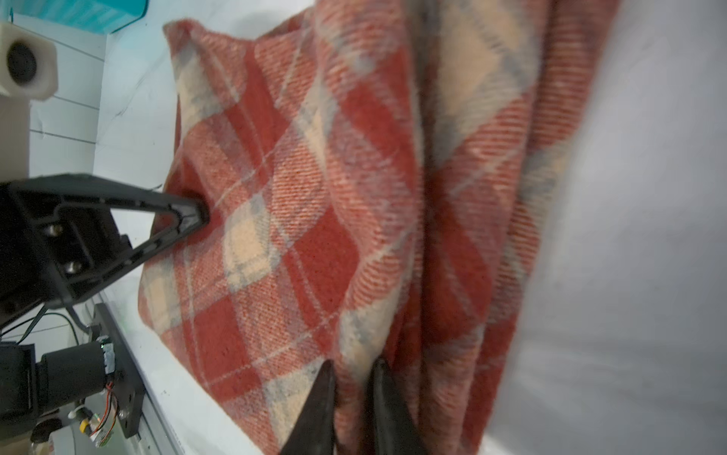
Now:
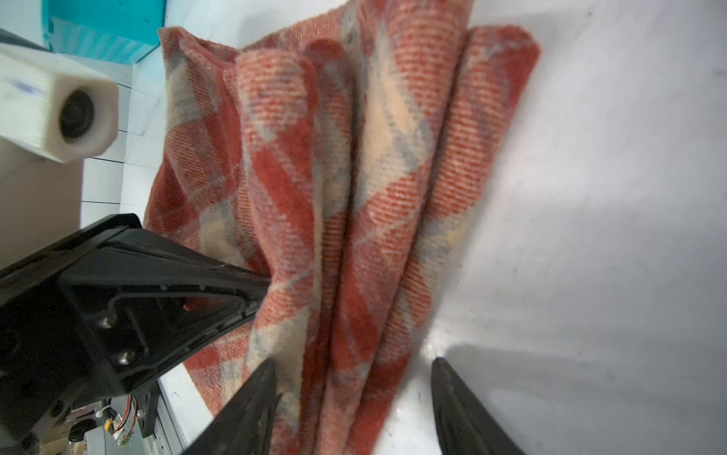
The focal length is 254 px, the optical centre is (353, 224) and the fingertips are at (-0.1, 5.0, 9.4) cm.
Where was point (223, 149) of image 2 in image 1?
[250, 141]
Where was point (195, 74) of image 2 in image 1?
[209, 66]
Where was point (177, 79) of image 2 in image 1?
[190, 74]
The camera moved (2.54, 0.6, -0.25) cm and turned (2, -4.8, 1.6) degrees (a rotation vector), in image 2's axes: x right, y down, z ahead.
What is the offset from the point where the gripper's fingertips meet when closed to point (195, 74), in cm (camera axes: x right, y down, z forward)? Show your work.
Same point in image 1: (209, 66)
Lens distortion: small
Without the rotation = (209, 66) rotated by (-2, 4.8, -1.6) degrees = (235, 88)
Disparity in x = 235 - 195 = 40 px
Pixels from centre = 235 - 353 = -118 px
Depth = (focal length * move right - pixels from centre * move ahead) / disparity = (254 * 2.54 - (-118) * (-0.25)) / 40 = (645.16 - 29.5) / 40 = 615.66 / 40 = 15.4 cm
Right of the camera: about -9.6 cm
Down from the camera: about -8.6 cm
Offset = (right, down, depth) - fingertips = (-9.6, -8.6, 15.4) - (-0.1, 5.0, 9.4) = (-9.5, -13.6, 6.0) cm
Between the fingers? no
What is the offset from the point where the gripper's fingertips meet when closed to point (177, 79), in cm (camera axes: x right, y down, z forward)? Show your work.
Same point in image 1: (190, 74)
Lens distortion: small
Without the rotation = (190, 74) rotated by (-2, 4.8, -1.6) degrees = (218, 96)
Disparity in x = 218 - 177 = 41 px
Pixels from centre = 218 - 353 = -135 px
Depth = (focal length * move right - pixels from centre * move ahead) / disparity = (254 * 2.54 - (-135) * (-0.25)) / 41 = (645.16 - 33.75) / 41 = 611.41 / 41 = 14.9 cm
Right of the camera: about -10.3 cm
Down from the camera: about -8.0 cm
Offset = (right, down, depth) - fingertips = (-10.3, -8.0, 14.9) - (-0.1, 5.0, 9.4) = (-10.2, -13.0, 5.5) cm
Between the fingers? no
